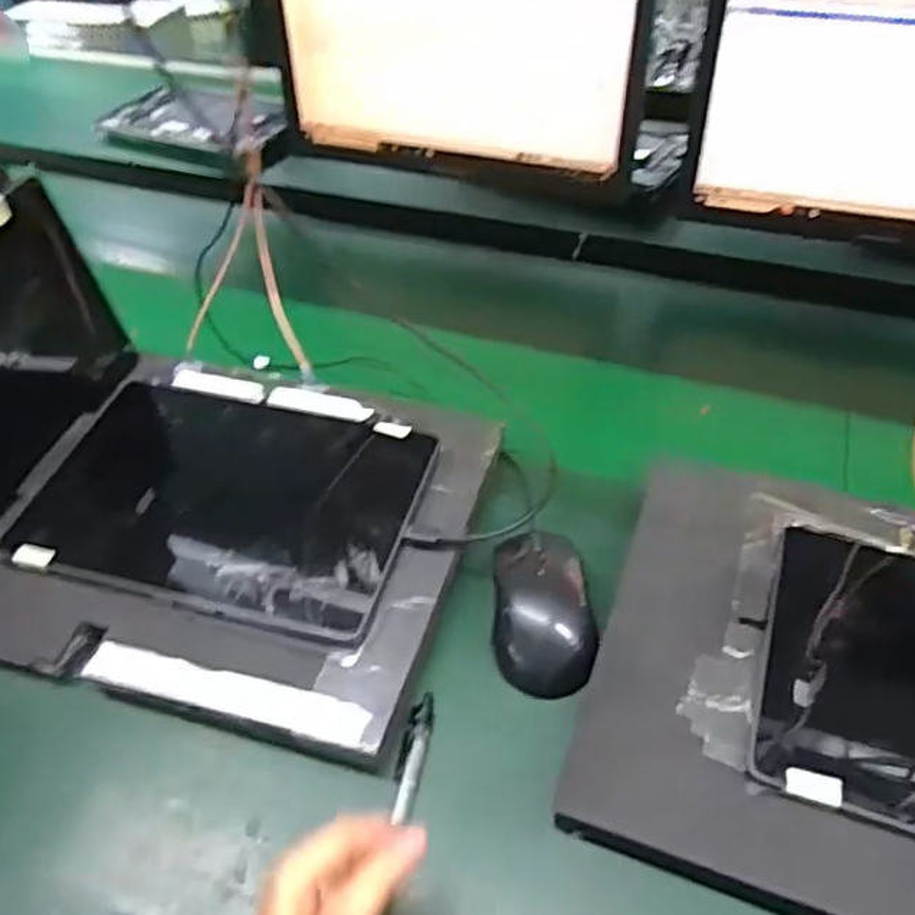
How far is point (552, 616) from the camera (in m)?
0.491
